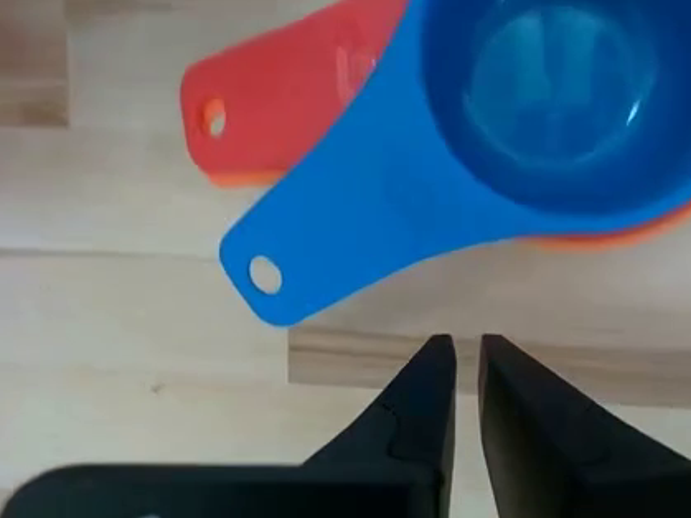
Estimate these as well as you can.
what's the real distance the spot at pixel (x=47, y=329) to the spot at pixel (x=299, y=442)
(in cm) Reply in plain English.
I'd say 10.5 centimeters.

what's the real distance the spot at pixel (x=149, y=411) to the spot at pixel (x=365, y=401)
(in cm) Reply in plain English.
I'd say 8.3 centimeters.

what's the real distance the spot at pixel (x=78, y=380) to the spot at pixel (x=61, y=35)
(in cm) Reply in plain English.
I'd say 12.5 centimeters.

